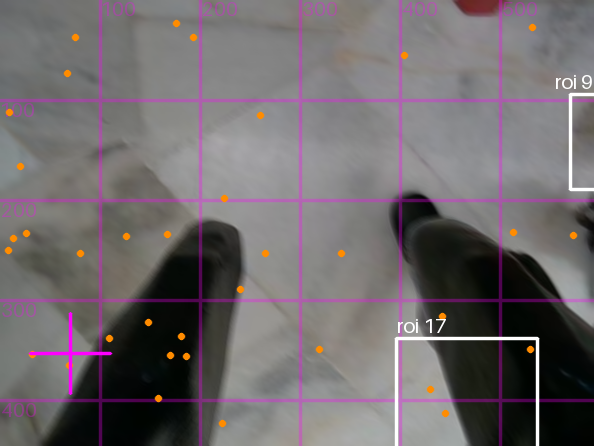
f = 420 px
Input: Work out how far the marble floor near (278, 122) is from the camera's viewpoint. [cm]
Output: around 65.8 cm
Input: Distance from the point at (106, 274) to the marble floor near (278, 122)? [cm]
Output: around 40.0 cm
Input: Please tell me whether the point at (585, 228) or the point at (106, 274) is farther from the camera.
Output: the point at (106, 274)
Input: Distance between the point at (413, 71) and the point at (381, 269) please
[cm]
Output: around 30.8 cm
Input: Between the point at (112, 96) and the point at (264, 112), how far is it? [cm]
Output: around 25.9 cm
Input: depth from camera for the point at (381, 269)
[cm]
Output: around 66.4 cm
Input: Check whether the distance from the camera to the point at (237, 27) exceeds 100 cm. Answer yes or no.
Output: no
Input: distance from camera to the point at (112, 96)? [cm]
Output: around 69.2 cm
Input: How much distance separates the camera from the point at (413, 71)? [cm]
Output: around 62.5 cm
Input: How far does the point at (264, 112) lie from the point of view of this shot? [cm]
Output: around 66.0 cm
